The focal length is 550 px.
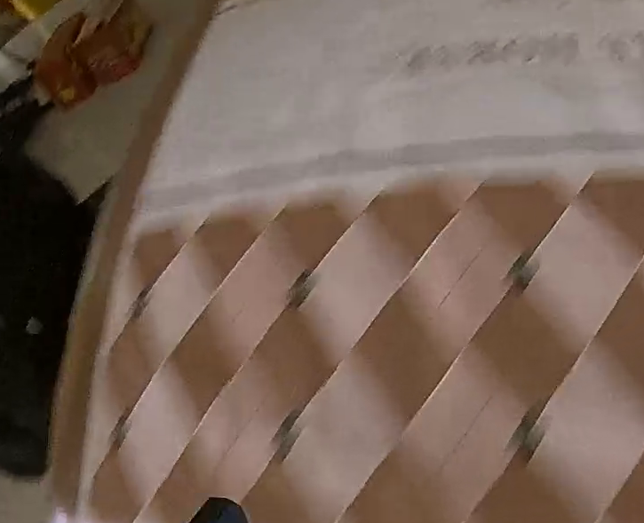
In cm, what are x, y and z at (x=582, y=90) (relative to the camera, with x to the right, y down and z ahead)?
(14.8, -10.8, 28.8)

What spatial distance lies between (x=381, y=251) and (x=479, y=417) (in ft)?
0.33

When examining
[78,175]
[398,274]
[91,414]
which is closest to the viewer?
[398,274]

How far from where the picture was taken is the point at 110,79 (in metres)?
2.00

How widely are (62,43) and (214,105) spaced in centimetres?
194.0

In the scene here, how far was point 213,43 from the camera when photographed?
1.472 feet

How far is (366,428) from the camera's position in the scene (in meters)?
0.24

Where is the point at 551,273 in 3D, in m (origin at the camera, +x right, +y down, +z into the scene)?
(0.108, 0.004, 0.241)

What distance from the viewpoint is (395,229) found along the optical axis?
285mm

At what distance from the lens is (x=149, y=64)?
1965 millimetres

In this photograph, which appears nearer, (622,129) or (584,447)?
(584,447)

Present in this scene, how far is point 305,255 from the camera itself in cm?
29.9

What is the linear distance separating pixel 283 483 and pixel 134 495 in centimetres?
9.6

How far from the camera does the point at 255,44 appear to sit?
423mm

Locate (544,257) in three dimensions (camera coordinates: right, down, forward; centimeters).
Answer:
(10.6, -0.4, 24.6)

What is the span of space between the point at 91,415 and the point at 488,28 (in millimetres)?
356

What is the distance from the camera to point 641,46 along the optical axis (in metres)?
0.29

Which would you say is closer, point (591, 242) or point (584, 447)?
point (584, 447)

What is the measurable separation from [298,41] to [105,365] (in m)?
0.27

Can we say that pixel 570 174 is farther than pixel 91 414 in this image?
No

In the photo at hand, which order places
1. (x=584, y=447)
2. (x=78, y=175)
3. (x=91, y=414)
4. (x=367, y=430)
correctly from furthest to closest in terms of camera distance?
(x=78, y=175), (x=91, y=414), (x=367, y=430), (x=584, y=447)

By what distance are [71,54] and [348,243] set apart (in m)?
2.03

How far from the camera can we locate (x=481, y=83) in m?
0.32
